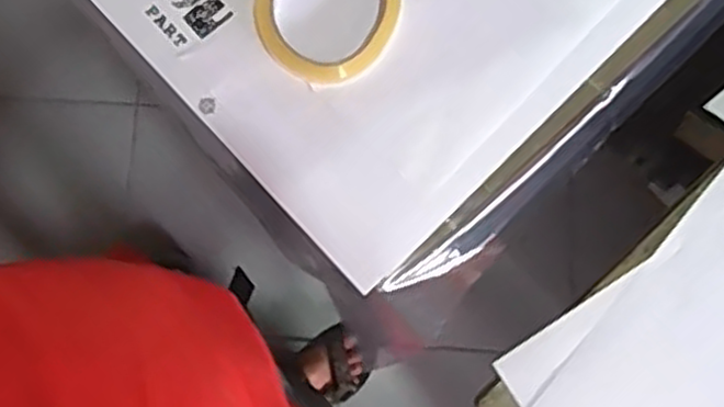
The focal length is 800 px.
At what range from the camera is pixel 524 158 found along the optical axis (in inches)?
20.91

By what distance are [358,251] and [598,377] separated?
6.55 inches

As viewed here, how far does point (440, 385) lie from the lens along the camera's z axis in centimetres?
135.6

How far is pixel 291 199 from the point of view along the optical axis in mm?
525

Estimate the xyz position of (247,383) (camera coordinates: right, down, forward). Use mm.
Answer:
(-55, 83, 392)

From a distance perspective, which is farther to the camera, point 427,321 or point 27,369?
point 427,321

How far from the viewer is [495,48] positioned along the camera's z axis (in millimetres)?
534

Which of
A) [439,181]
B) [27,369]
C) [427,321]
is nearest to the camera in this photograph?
[27,369]

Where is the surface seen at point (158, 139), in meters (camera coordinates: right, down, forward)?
(-0.368, -0.119, 1.419)

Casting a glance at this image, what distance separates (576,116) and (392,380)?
0.918 m

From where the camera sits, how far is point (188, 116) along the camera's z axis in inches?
55.65

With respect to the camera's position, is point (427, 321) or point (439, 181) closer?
point (439, 181)

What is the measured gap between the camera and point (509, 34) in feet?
1.757

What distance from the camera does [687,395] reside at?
524 mm

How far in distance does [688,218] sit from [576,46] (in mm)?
131

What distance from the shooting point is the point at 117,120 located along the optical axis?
1.433 metres

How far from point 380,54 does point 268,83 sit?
0.257ft

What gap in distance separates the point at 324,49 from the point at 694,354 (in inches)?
11.95

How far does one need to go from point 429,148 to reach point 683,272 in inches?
7.00

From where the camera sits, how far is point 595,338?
52.2 centimetres

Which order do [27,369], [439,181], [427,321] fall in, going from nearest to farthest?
[27,369], [439,181], [427,321]

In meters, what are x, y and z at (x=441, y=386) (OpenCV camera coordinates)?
(0.127, 0.289, 1.357)
